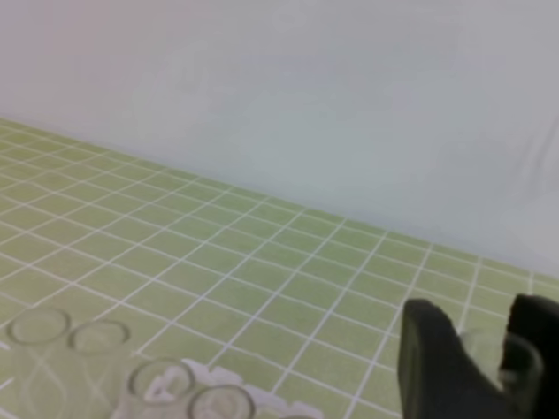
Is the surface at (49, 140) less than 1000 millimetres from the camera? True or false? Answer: True
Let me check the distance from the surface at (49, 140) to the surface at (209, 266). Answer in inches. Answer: That's roughly 14.8 inches.
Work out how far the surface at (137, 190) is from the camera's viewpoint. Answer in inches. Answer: Estimated at 24.1 inches.
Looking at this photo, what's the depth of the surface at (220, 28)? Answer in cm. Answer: 60.1 centimetres or so.
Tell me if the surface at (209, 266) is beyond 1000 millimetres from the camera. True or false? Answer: False
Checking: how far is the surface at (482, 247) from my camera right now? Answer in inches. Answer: Depth: 22.6 inches.
